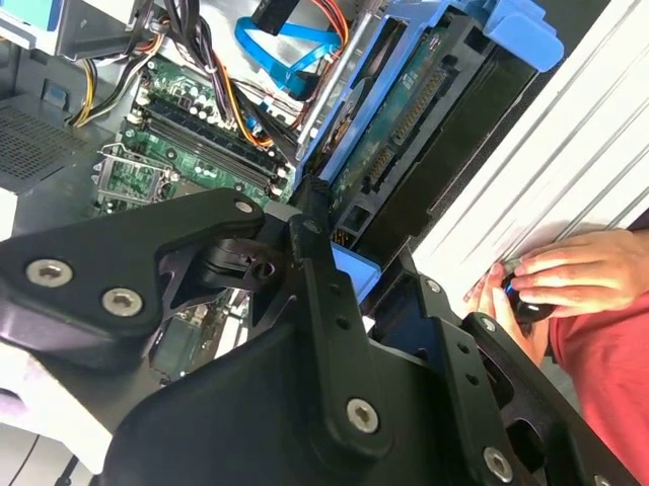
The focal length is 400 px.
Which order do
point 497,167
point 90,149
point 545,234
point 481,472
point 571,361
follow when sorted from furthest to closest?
point 571,361 > point 545,234 > point 497,167 > point 90,149 > point 481,472

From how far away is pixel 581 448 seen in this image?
0.082 meters

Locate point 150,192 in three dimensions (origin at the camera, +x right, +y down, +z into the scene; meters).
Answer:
(-0.183, -0.052, 0.427)

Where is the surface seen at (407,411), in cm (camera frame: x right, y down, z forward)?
(1.6, 3.2, 7.6)

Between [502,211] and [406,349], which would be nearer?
[406,349]

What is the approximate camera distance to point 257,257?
0.109 meters

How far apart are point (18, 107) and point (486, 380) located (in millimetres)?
445

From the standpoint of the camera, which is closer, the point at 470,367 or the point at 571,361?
the point at 470,367

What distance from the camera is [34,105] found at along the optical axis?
38.1cm

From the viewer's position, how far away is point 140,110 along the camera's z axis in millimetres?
375

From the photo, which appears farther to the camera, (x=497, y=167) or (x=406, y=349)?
(x=497, y=167)

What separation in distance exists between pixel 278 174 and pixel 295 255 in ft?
1.006

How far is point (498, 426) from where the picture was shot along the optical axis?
0.073 metres

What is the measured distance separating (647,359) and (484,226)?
32.8 cm

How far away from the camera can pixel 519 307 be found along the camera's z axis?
0.457m

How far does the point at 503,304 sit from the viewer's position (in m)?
0.454

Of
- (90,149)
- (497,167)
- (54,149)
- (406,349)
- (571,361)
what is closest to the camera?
(406,349)

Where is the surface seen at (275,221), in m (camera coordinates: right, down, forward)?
(-0.014, -0.006, 0.117)

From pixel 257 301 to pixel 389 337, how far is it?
42 millimetres

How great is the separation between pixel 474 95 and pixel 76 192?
38.8 cm

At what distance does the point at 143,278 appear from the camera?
71mm

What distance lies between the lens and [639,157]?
42.3 centimetres

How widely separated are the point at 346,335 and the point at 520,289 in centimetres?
44.1
